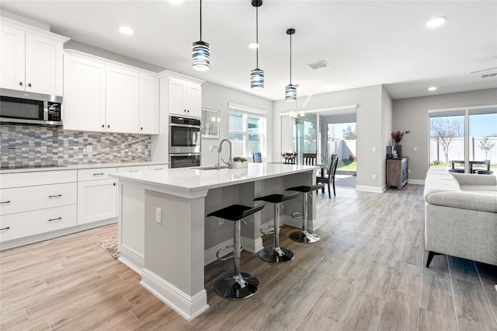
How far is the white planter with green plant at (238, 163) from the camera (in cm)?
291.9
